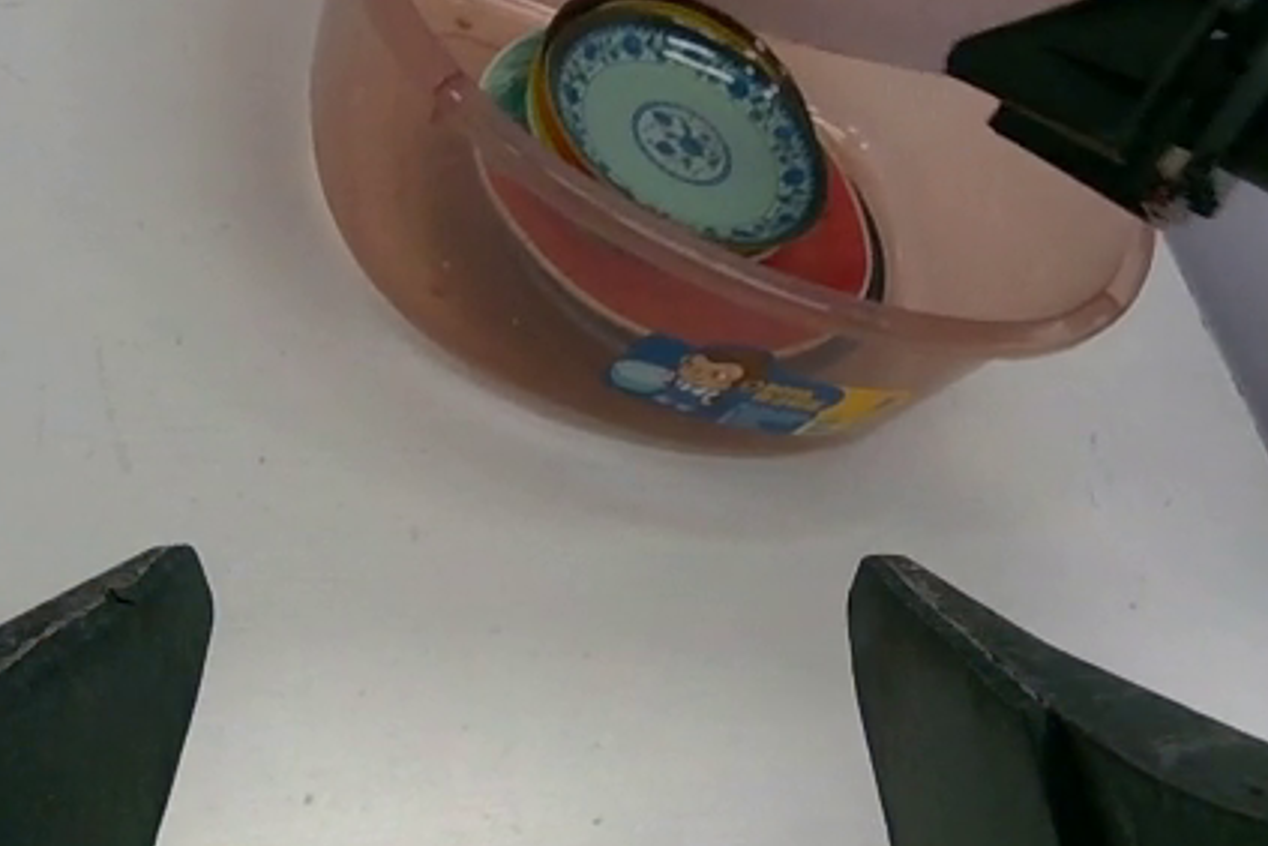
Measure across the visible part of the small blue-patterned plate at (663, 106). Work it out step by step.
Actual size ≈ 15.9 cm
Edges: (540, 51), (827, 194)
Size in the image = √((827 − 540)² + (194 − 51)²) = 321 px
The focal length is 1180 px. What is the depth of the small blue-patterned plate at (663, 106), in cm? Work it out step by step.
Distance = focal length × actual size ÷ size in the image = 1180 × 15.9 ÷ 321 = 58.4 cm
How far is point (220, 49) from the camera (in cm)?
57.4
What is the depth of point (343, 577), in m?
0.47
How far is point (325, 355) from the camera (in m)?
0.52
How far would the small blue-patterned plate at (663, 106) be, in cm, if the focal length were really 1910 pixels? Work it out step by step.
Distance = focal length × actual size ÷ size in the image = 1910 × 15.9 ÷ 321 = 94.6 cm
